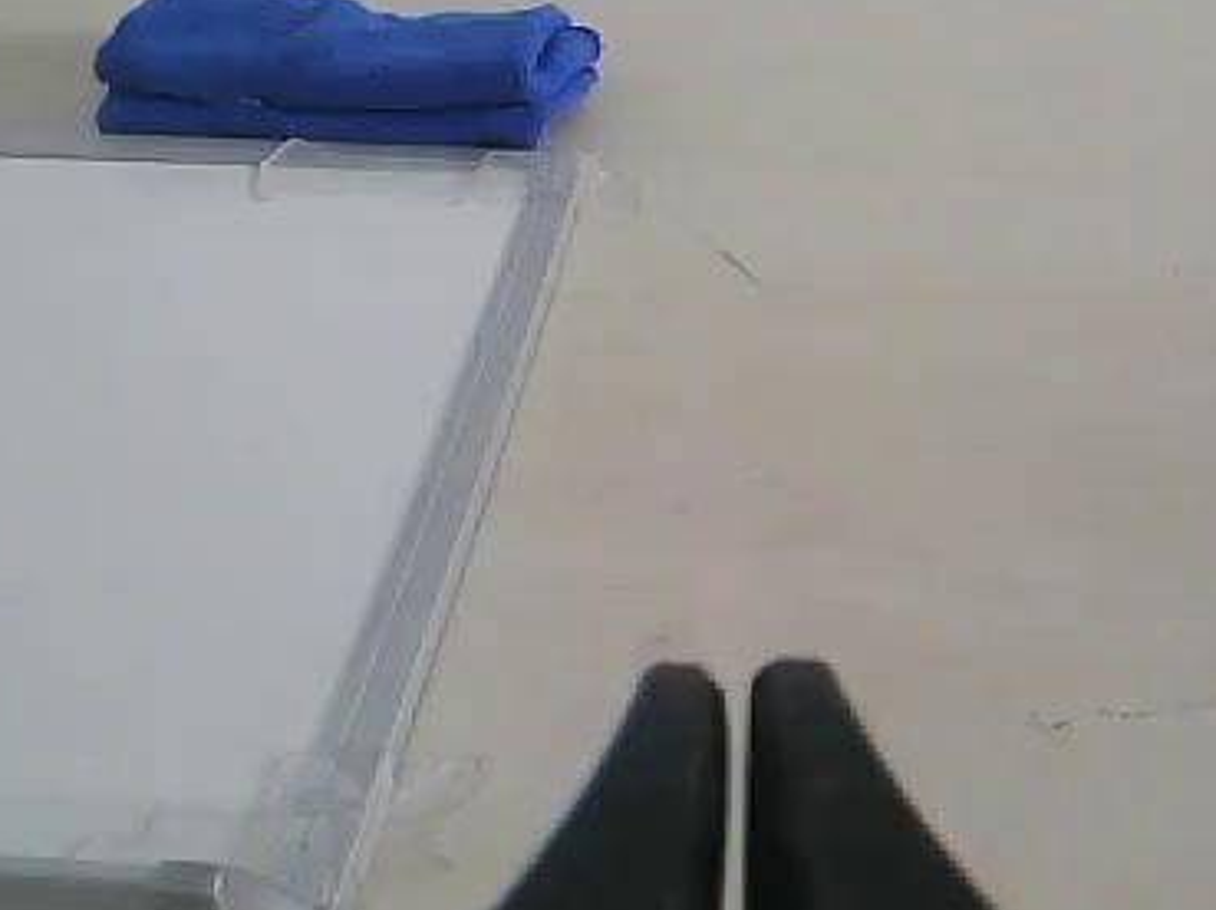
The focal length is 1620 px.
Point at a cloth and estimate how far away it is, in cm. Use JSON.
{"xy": [354, 60], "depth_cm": 53.4}
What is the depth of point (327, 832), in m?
0.320
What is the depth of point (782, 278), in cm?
48.1
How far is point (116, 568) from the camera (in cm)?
38.1
